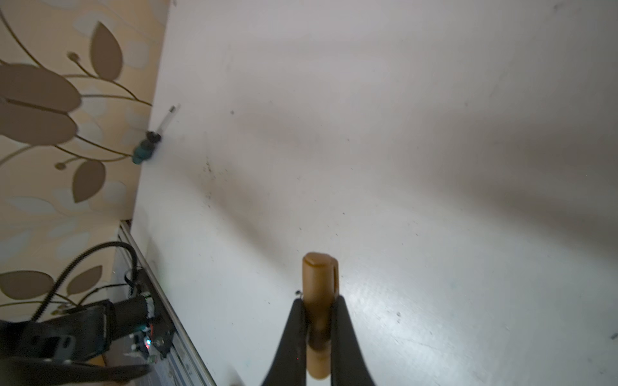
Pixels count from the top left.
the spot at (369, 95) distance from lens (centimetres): 20.5
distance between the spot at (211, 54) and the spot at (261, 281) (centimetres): 36.8
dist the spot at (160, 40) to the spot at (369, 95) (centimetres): 65.2
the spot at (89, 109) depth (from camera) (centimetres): 51.2
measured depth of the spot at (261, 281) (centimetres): 27.7
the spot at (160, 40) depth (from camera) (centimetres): 56.8
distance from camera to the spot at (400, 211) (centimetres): 18.3
